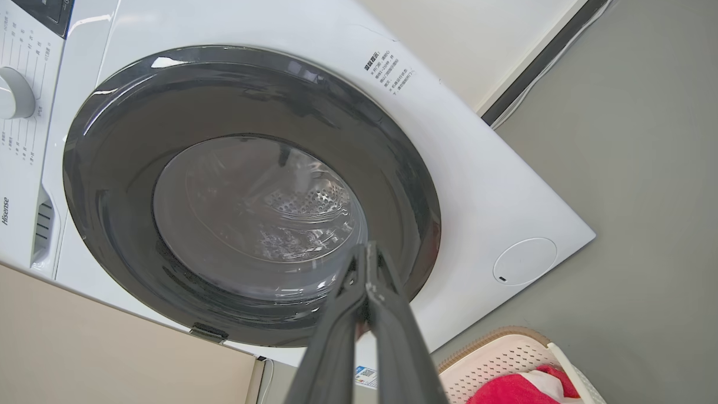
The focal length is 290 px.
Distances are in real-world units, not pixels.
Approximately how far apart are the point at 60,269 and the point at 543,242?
27.32 inches

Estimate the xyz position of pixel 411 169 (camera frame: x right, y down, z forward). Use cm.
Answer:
(5.2, -3.1, 28.2)

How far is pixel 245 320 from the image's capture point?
46.6cm

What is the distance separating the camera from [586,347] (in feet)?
1.290

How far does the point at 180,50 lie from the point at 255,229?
0.881 feet

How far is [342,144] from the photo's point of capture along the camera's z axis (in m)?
0.278

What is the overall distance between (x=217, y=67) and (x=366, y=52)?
132 millimetres

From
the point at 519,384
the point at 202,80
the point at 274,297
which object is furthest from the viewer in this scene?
the point at 274,297

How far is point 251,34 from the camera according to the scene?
259 mm

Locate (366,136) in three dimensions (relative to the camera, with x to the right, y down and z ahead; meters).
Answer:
(0.007, -0.061, 0.267)

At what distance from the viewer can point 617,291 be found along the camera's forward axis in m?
0.398

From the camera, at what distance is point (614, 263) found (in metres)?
0.416

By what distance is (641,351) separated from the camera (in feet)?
1.120

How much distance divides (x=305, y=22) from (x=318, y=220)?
26.2cm

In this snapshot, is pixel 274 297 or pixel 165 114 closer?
pixel 165 114

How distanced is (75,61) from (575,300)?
0.708 meters

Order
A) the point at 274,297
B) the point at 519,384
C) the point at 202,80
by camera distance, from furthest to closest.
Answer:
the point at 274,297
the point at 519,384
the point at 202,80

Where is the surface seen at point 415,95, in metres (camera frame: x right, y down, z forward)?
(0.057, -0.107, 0.287)

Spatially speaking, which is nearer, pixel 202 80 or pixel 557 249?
pixel 202 80

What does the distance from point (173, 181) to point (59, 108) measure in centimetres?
13.5

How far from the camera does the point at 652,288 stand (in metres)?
0.366

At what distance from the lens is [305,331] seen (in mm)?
468

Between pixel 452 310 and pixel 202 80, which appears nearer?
pixel 202 80
